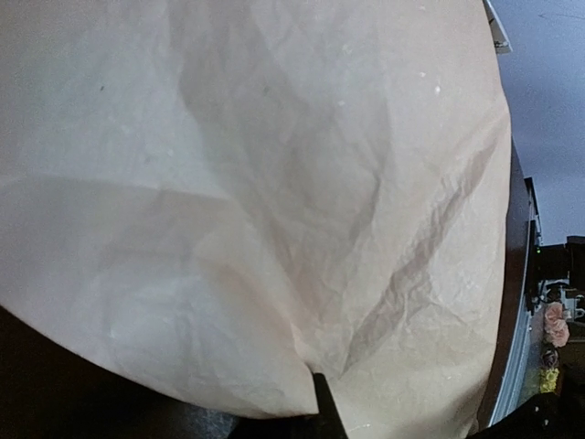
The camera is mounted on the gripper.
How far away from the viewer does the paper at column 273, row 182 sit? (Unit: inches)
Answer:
About 3.7 in.
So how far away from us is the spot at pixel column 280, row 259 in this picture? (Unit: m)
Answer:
0.093 m.
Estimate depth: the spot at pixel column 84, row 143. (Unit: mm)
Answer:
Maybe 61 mm.
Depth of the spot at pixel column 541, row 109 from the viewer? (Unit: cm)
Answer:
The camera is 46.2 cm from the spot at pixel column 541, row 109.
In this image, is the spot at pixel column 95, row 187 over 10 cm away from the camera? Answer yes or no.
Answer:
no
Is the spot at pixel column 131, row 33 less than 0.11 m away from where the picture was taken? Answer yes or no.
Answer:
yes
